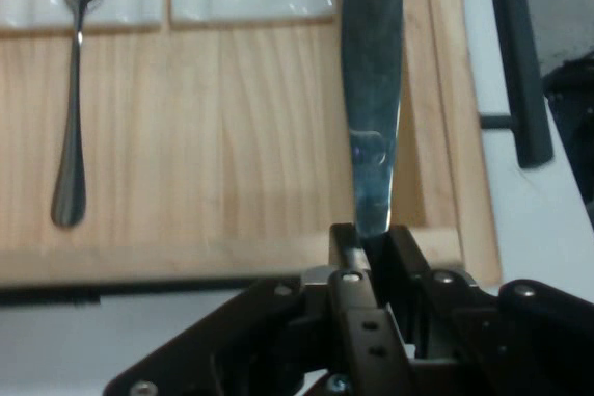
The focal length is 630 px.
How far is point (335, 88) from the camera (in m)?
0.428
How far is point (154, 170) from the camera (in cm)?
41.3
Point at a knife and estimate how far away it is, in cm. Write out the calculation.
Position in the image: (373, 3)
Edges: (342, 70), (401, 71)
Size in the image = √((401 - 342)² + (71 - 70)²) = 59 px
Real size ≈ 1.6 cm
Depth = focal length · real size / size in the image = 630 · 1.6 / 59 = 17.1 cm
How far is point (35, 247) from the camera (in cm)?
30.2
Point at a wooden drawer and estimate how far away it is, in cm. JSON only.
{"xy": [216, 141], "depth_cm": 41.8}
